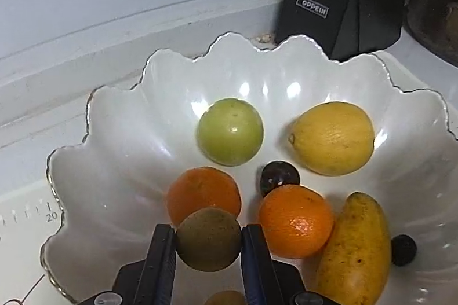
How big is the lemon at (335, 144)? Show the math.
Physical size ≈ 5.4 cm
Endpoints: (319, 104), (347, 174)
Size in pixels = √((347 − 319)² + (174 − 104)²) = 75 px
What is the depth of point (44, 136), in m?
0.306
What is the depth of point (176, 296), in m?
0.194
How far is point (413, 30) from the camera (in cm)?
46.0
